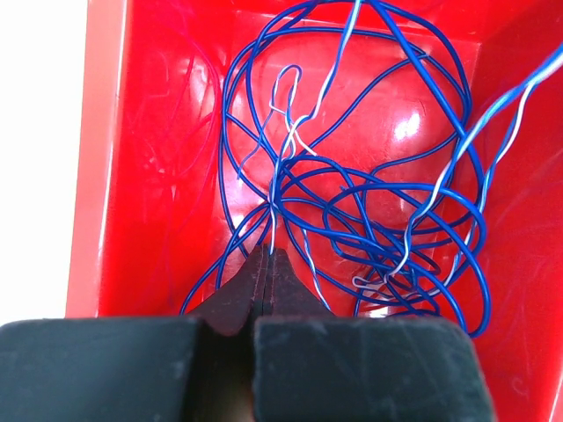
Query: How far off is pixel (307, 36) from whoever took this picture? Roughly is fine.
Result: 0.15m.
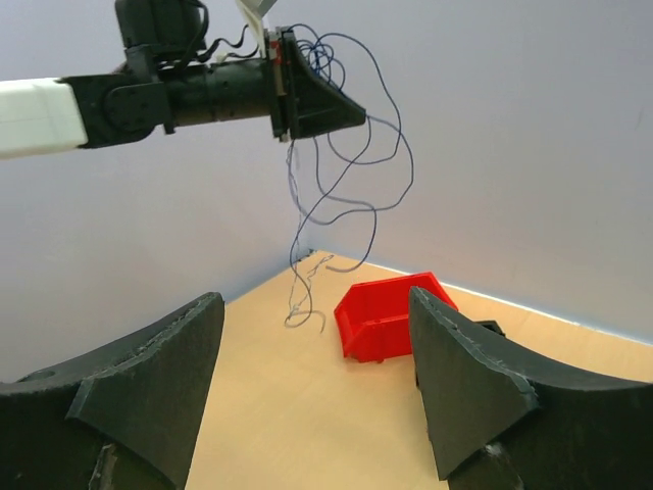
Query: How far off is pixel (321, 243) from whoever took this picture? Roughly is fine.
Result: 1.01m.
